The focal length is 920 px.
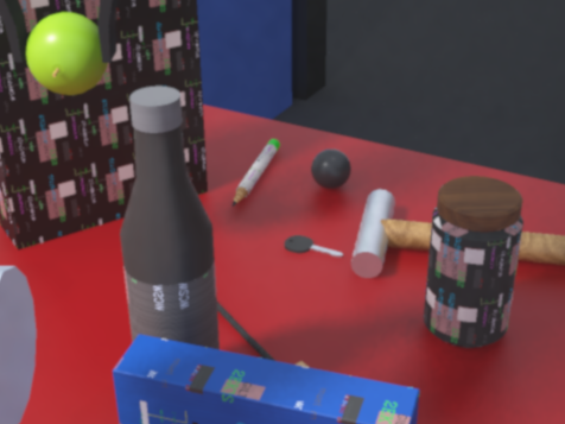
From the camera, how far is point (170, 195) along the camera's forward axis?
56.3 centimetres

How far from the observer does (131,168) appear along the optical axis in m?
0.86

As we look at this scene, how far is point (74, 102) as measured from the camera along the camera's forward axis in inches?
31.51

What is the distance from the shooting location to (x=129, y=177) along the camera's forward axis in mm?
864

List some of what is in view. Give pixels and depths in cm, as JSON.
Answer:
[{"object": "hammer", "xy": [532, 246], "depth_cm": 79.4}, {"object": "key", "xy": [306, 246], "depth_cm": 82.9}]

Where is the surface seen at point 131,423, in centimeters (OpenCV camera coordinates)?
(-9.3, 13.0, 56.1)

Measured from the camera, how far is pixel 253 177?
92.7 centimetres

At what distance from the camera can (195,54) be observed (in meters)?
0.85

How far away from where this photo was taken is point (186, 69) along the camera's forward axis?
33.42 inches

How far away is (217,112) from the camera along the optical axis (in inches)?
43.02
